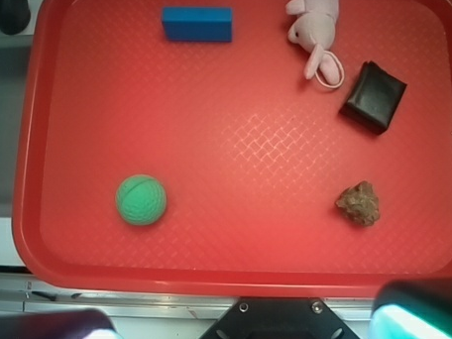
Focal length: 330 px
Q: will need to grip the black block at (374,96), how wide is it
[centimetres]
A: 4.1 centimetres
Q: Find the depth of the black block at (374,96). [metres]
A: 0.274 metres
